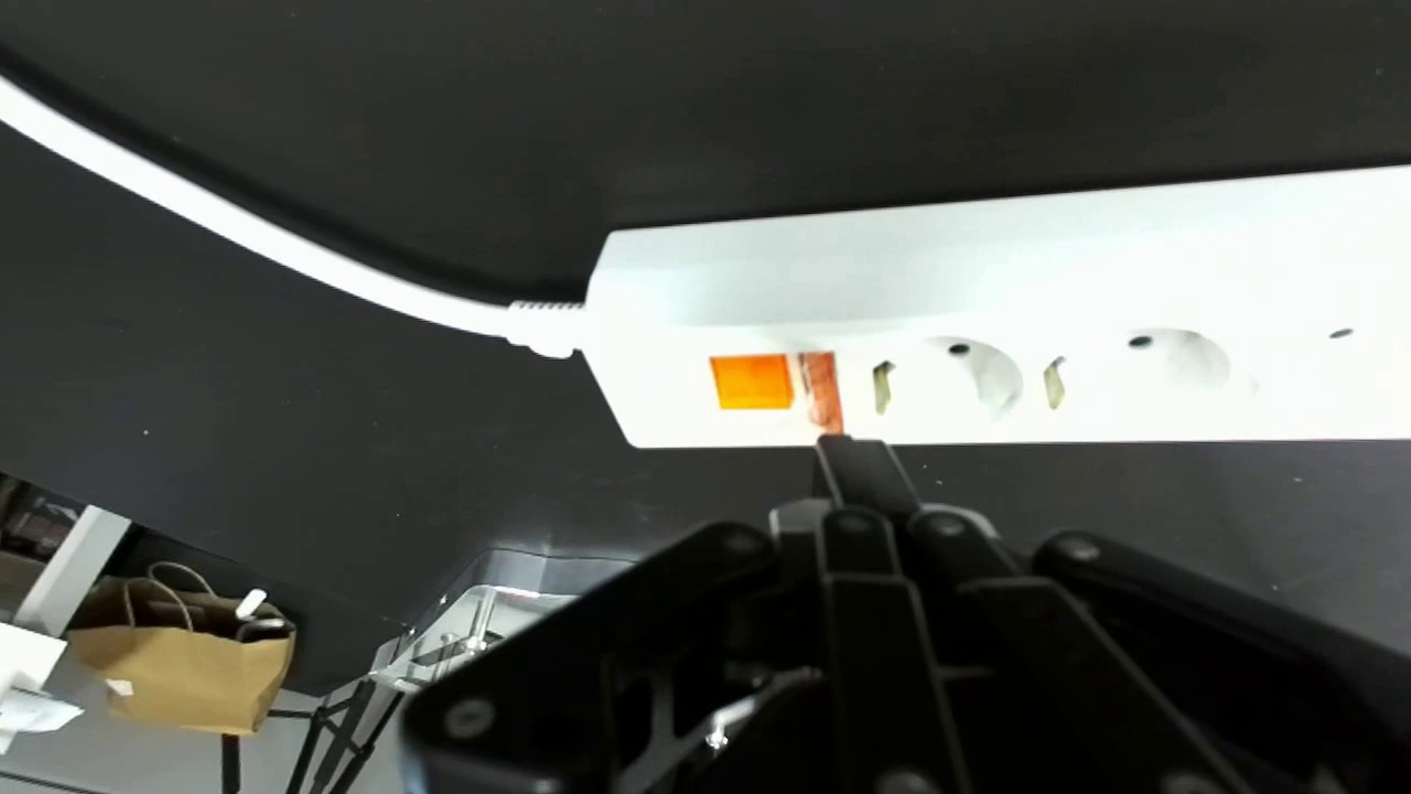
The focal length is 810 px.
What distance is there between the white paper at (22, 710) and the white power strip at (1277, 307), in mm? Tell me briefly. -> 1246 millimetres
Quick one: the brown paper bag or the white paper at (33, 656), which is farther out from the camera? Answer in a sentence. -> That would be the brown paper bag.
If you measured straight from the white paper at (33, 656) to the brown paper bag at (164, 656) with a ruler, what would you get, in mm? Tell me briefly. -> Straight line: 399 millimetres.
